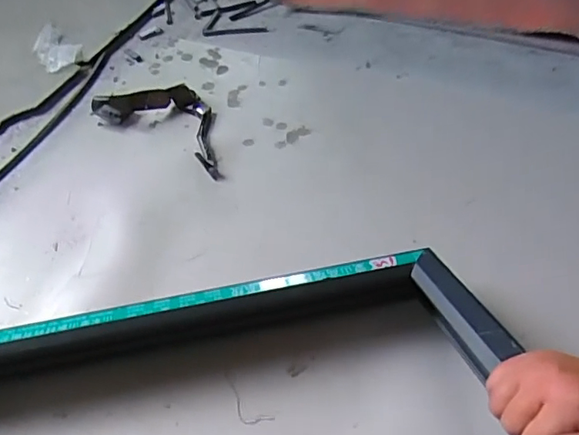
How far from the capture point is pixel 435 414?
575mm

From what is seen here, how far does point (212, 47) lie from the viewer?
1.098 m

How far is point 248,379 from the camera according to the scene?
60.6cm

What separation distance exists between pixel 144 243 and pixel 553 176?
63.9 cm

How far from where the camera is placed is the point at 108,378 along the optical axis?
59.1 centimetres

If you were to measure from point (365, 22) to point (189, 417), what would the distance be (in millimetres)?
872

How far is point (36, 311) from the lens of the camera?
2.202ft

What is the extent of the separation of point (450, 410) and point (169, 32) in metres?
0.918

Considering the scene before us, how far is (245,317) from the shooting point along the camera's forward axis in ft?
1.993

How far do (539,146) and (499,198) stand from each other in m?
0.153

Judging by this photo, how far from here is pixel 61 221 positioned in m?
0.772

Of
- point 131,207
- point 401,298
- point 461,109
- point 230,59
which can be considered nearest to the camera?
point 401,298

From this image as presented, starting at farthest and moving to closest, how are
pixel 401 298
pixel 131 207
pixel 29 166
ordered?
1. pixel 29 166
2. pixel 131 207
3. pixel 401 298

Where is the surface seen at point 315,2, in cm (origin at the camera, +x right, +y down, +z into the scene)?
(5.5, -46.4, 116.9)

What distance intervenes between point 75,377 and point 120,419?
74 mm

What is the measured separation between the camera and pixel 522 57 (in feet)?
3.390

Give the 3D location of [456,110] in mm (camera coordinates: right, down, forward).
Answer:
(299, -190, 961)

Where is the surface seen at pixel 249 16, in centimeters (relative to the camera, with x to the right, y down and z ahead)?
(-8.8, -43.7, 116.8)

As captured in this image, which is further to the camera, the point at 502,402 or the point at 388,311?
the point at 388,311

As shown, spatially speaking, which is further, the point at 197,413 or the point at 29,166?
the point at 29,166

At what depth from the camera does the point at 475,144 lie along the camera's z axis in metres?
0.904

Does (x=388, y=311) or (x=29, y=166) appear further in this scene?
(x=29, y=166)

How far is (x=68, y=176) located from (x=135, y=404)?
41.4cm
